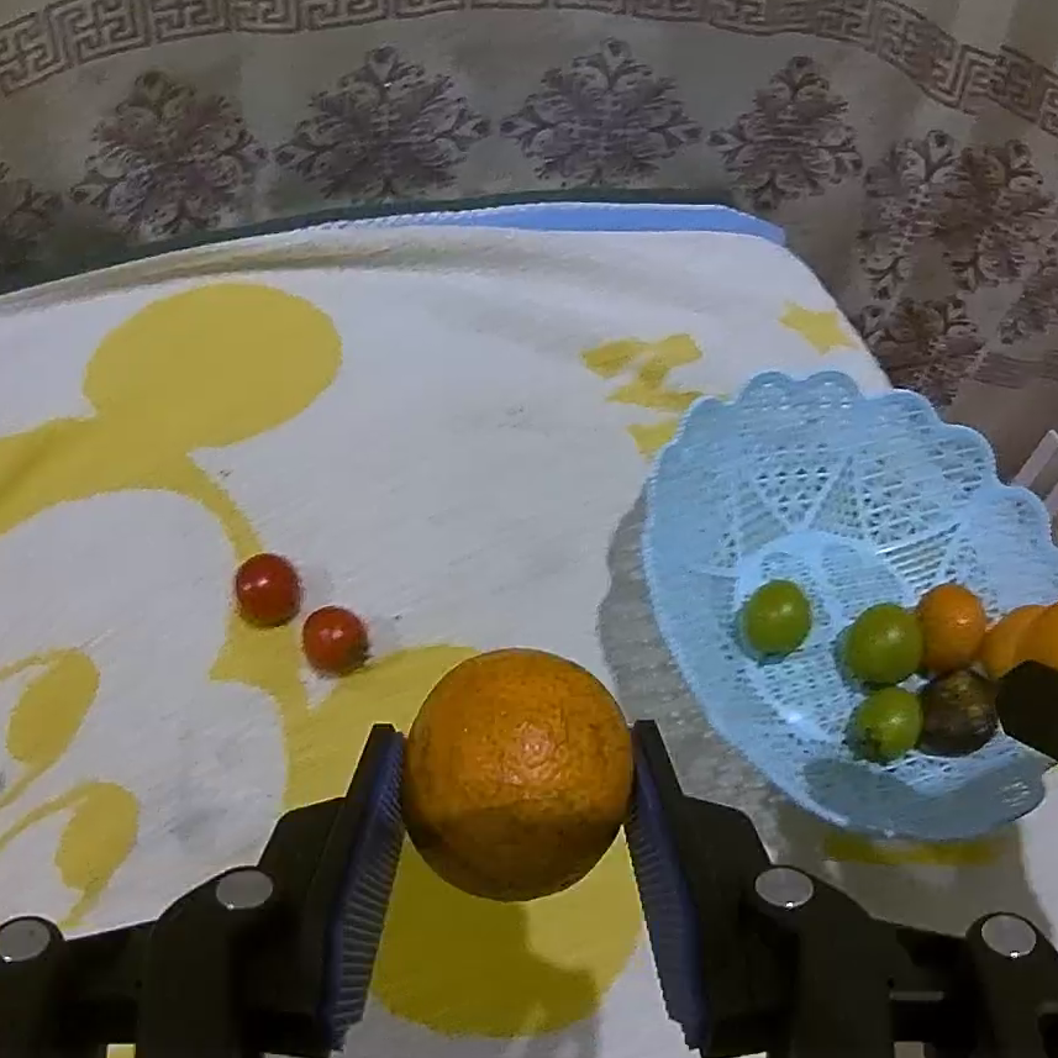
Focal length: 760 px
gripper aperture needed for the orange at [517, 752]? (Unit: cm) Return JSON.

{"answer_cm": 3.3}

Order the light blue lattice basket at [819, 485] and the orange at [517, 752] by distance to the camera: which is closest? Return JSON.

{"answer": "orange"}

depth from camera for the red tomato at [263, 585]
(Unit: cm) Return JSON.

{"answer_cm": 29.6}

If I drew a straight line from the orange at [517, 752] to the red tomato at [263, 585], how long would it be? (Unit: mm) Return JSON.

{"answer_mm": 218}

